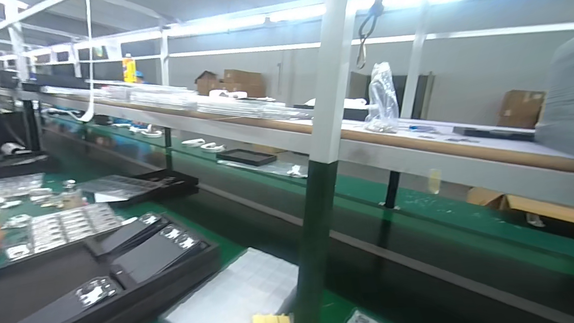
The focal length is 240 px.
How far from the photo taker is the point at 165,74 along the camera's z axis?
220.7cm

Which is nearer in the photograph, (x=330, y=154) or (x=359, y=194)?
(x=330, y=154)

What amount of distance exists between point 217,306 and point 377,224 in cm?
108.7

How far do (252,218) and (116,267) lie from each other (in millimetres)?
864

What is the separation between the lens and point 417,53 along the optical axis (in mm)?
1103

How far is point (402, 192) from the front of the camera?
1498mm

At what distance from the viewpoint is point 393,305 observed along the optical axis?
158.6 cm

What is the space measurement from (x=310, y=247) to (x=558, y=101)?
507 mm

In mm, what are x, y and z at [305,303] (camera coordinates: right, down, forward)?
(38, 293, 507)

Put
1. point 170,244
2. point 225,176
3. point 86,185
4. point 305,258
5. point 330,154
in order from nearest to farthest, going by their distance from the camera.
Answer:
point 330,154 → point 305,258 → point 170,244 → point 86,185 → point 225,176

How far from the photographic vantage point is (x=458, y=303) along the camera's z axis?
3.704ft

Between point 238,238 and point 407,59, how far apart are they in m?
1.280

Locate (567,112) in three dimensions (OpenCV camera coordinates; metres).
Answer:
(0.442, -0.077, 0.386)

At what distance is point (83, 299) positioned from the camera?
472mm

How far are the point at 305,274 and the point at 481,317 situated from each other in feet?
3.500

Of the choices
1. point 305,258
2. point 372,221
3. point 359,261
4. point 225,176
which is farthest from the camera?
point 225,176

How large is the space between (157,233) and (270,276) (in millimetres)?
338

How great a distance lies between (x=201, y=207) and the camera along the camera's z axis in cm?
145.0

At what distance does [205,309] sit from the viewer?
55.4 cm

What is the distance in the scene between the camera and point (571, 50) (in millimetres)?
394

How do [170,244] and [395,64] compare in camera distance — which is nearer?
[170,244]

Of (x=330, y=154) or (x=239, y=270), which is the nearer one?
(x=330, y=154)

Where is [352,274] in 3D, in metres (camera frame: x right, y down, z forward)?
(0.489, 0.835, 1.814)
